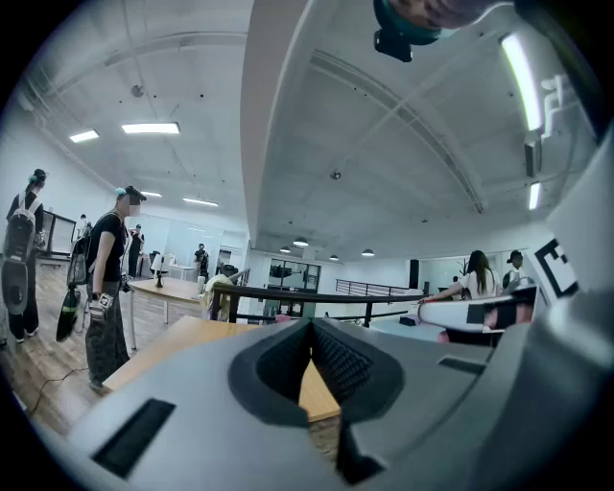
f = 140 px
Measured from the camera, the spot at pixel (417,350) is 1.9 in away.
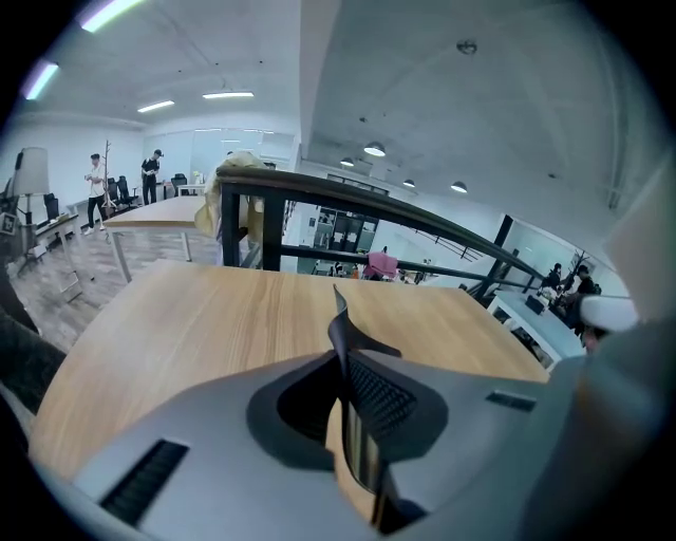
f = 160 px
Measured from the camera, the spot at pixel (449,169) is 154.9 in away.
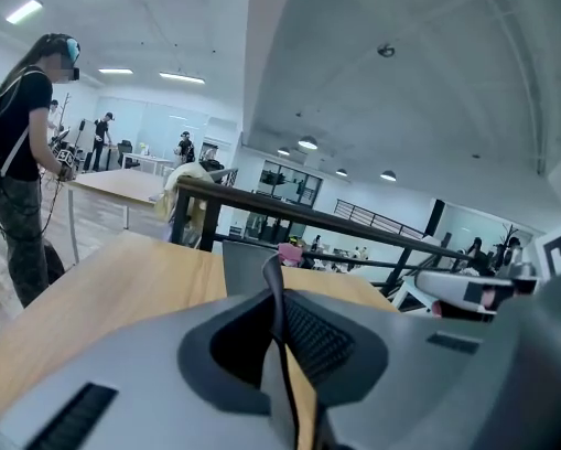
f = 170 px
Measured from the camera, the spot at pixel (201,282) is 18.8 in away.
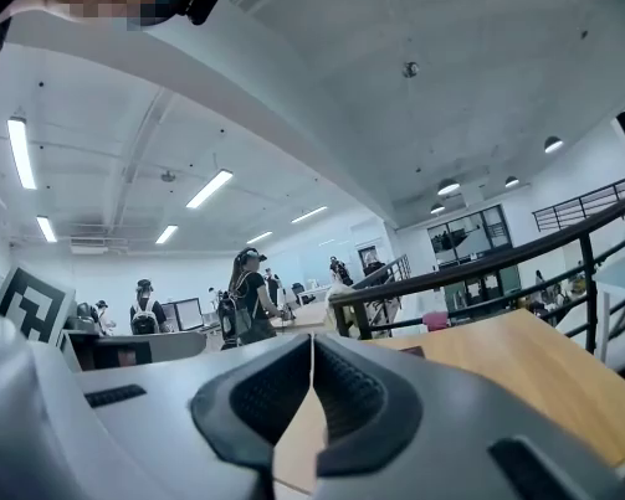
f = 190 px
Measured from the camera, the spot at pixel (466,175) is 184.2 in away.
